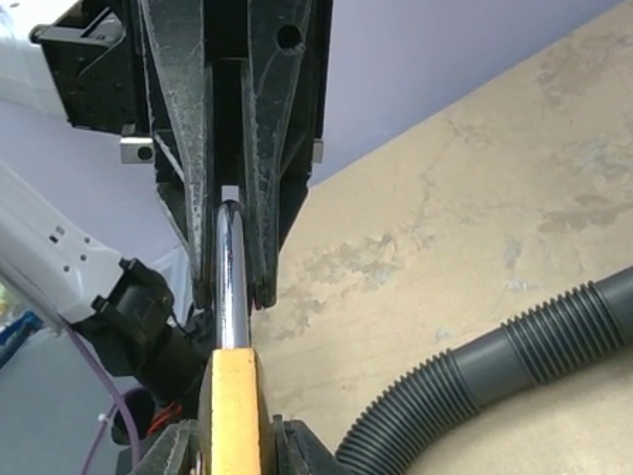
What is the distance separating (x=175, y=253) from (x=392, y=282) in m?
0.39

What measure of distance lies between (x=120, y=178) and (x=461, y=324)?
1.681 ft

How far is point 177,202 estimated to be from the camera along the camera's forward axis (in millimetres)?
215

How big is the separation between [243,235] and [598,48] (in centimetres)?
62.5

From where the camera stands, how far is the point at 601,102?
24.24 inches

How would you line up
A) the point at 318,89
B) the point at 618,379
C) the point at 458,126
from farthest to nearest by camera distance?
the point at 458,126 → the point at 618,379 → the point at 318,89

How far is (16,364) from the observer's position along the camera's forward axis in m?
0.89

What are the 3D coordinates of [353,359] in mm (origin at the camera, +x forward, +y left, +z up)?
(533, -31, -106)

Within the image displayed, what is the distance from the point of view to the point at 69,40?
311 millimetres

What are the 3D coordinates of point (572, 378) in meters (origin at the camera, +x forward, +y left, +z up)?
(0.415, -0.166, -0.093)

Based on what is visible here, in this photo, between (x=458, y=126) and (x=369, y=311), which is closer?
(x=369, y=311)

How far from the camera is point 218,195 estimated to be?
0.18m

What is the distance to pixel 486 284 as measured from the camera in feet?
1.70

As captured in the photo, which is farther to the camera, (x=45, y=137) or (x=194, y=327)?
(x=45, y=137)

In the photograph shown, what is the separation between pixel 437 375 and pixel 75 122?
0.28m

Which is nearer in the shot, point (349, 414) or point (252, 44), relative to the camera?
point (252, 44)

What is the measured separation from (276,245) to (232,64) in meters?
0.06

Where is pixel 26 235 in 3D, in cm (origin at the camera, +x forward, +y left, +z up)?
(47.8, 23.7, 0.2)

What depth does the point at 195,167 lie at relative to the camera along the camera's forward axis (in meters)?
0.18

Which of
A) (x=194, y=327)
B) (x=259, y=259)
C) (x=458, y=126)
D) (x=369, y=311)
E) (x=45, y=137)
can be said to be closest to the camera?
(x=259, y=259)

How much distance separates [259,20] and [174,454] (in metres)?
0.13

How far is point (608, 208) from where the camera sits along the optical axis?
511 mm

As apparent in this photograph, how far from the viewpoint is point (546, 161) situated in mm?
592
